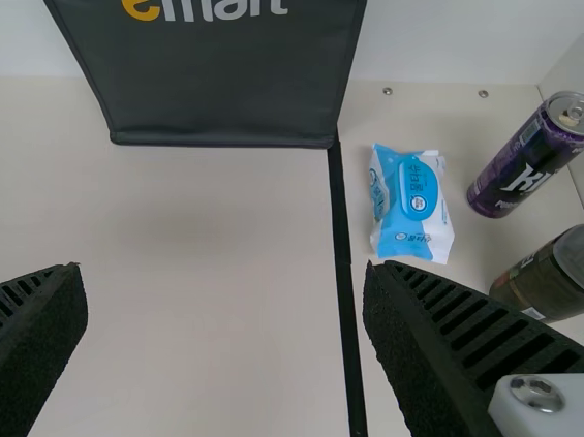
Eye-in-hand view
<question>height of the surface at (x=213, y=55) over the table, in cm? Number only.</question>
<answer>13.8</answer>
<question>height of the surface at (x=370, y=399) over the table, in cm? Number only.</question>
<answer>0.0</answer>
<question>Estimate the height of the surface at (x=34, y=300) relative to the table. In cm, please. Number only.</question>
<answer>34.7</answer>
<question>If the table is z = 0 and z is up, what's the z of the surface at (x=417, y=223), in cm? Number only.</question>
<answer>5.1</answer>
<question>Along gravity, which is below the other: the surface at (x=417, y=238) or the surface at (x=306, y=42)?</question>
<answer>surface at (x=417, y=238)</answer>
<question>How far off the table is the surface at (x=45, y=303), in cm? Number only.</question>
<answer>34.7</answer>
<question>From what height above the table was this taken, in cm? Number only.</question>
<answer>43.6</answer>
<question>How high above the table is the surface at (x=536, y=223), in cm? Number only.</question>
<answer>0.0</answer>
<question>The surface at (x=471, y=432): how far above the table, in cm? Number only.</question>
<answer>36.9</answer>
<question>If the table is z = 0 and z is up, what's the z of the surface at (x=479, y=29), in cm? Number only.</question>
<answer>8.3</answer>
